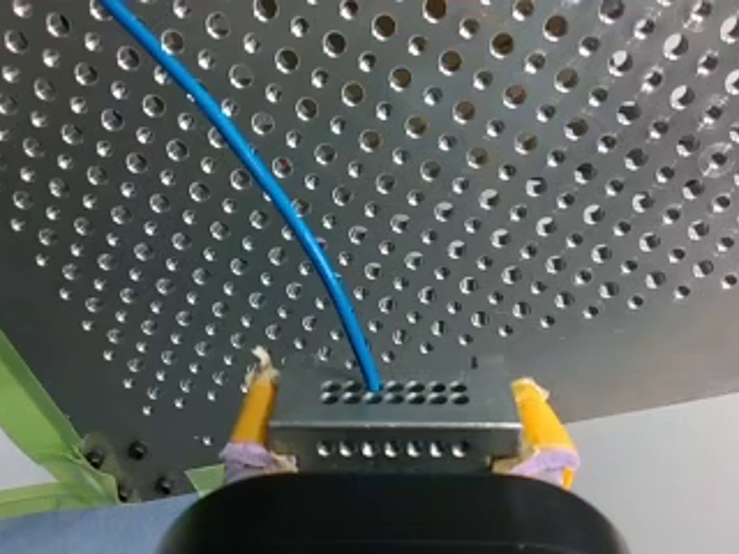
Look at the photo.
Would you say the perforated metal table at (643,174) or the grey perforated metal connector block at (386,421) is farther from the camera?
The perforated metal table.
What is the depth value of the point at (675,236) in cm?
~29.7 cm.
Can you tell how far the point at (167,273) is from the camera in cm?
~33.4 cm.
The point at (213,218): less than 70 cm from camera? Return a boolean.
True
